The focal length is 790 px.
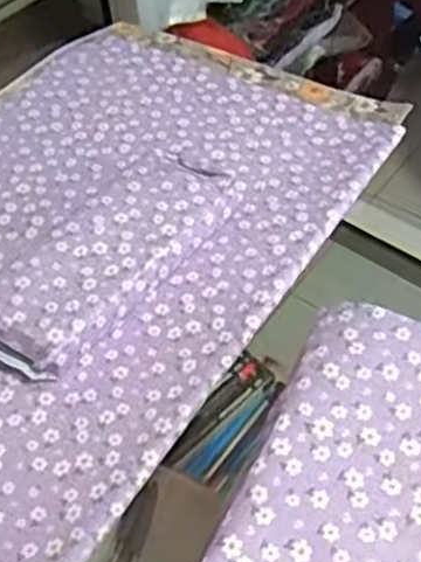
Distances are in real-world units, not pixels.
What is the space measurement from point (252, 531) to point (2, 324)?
21.2 centimetres

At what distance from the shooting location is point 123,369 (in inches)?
19.96

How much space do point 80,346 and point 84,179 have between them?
0.548 feet

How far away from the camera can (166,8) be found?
0.994 m

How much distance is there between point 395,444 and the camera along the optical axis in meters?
0.404

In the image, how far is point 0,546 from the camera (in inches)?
17.31

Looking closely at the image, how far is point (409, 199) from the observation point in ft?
6.496

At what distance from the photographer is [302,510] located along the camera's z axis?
385 millimetres

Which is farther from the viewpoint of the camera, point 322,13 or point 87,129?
point 322,13

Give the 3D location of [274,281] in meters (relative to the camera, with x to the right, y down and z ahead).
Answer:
(0.043, 0.000, 0.533)

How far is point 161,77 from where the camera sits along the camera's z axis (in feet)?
2.286

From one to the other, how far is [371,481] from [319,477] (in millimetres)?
25

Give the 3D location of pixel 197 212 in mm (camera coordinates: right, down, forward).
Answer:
(-9, -49, 562)

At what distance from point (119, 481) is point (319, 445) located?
0.120 metres

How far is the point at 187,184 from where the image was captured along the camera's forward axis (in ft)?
1.890

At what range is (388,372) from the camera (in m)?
0.430

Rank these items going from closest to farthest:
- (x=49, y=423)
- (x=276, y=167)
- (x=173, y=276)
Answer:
(x=49, y=423) < (x=173, y=276) < (x=276, y=167)

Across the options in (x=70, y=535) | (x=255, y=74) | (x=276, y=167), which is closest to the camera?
(x=70, y=535)

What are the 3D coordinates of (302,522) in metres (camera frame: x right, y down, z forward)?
(0.043, 0.114, 0.381)

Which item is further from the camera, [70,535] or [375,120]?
[375,120]

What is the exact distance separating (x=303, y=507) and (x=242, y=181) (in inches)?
11.34

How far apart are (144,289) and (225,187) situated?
105 mm

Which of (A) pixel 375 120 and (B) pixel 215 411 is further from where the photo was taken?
(B) pixel 215 411
